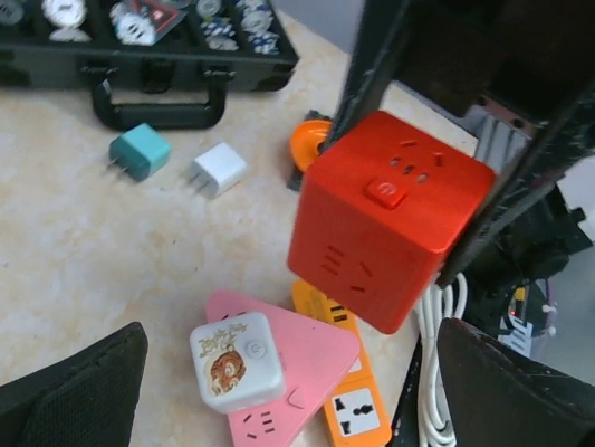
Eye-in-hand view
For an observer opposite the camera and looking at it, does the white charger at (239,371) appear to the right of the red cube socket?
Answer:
yes
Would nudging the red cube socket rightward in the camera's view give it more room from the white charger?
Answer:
yes
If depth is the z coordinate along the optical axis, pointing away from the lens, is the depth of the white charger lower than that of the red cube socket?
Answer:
no
